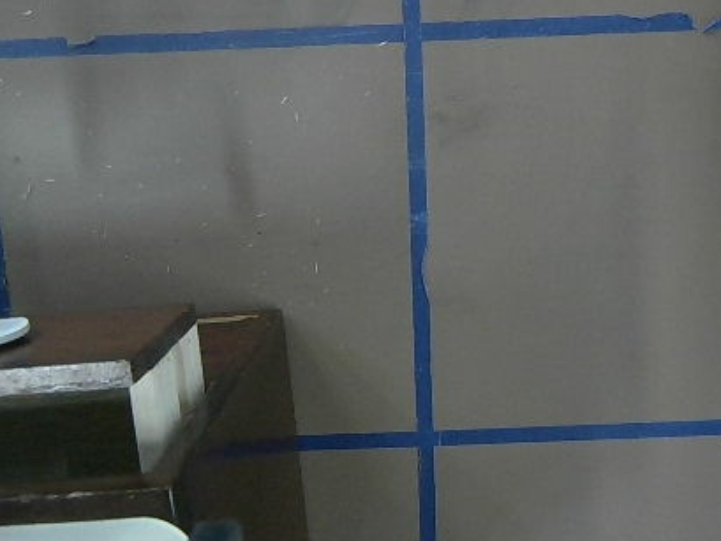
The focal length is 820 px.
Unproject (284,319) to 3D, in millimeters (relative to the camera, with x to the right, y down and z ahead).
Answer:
(-44, 29, 484)

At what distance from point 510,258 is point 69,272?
25.4 cm

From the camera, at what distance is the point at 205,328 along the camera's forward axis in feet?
1.52

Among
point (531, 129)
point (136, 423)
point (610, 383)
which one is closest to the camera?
point (136, 423)

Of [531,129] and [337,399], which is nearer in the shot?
[531,129]

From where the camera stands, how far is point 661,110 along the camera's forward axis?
17.31 inches

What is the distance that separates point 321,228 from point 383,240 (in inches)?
1.41

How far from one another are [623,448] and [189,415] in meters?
0.27

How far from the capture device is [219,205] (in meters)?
0.47

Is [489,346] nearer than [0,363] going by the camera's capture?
No

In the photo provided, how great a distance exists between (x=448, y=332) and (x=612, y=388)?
0.10 metres

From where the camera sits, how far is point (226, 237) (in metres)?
0.47

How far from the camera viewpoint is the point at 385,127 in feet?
1.49

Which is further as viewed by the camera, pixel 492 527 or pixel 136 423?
pixel 492 527

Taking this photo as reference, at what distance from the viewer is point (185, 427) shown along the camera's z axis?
33.7 centimetres

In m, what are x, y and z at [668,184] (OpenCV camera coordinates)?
(0.174, -0.049, 0.449)

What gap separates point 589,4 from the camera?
0.43m

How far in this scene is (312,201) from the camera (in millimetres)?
466

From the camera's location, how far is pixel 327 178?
1.517 ft

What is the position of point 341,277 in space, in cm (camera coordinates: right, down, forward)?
(-1.1, 0.4, 47.5)

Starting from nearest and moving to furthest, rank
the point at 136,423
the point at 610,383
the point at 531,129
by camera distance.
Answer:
the point at 136,423 → the point at 531,129 → the point at 610,383

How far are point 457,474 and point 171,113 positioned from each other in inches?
10.61

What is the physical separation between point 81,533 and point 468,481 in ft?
0.87
